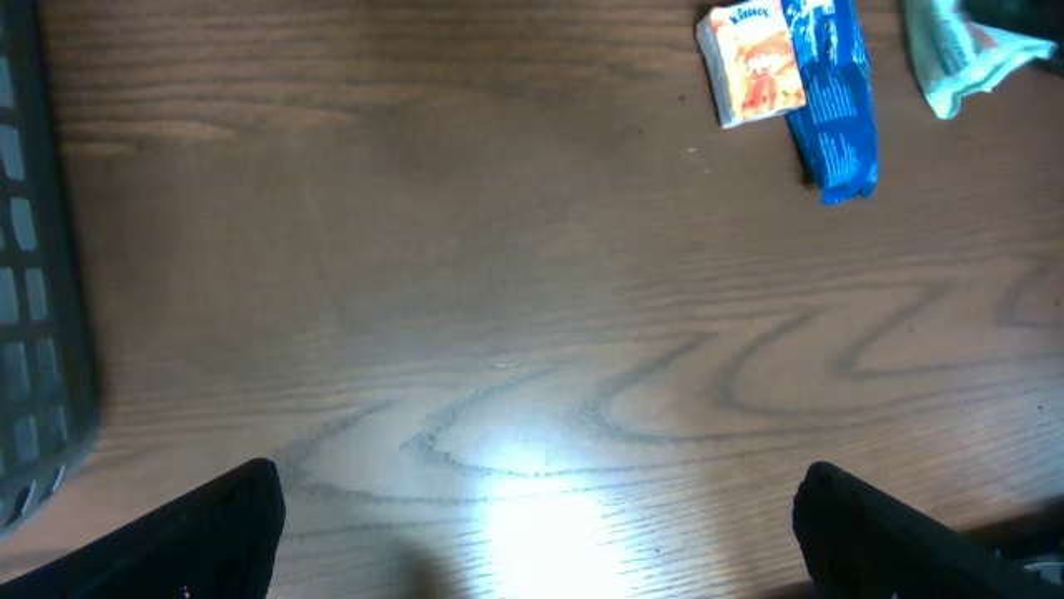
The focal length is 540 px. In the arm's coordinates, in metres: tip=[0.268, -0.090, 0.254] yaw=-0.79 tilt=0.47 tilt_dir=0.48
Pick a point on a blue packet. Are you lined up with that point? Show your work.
Blue packet: at (833, 125)
Going straight down, the gripper lands at: (473, 347)
Offset right in the image ≈ 0.233 m
Offset up in the image ≈ 0.148 m
Image right, in the arm's axes = (cos(yaw), sin(yaw)) = (cos(-0.79), sin(-0.79)) = (0.704, -0.710)
Image up, in the arm's axes = (-sin(yaw), cos(yaw)) = (0.710, 0.704)
Move = offset right × image right + offset up × image up = 0.233 × (0.704, -0.710) + 0.148 × (0.710, 0.704) = (0.269, -0.061) m
Goal = tip + move = (0.268, -0.090) + (0.269, -0.061) = (0.537, -0.151) m
Distance to move = √(0.269² + (-0.061)²) = 0.276 m
Lined up (within 0.02 m)? 0.276 ≥ 0.02, so no
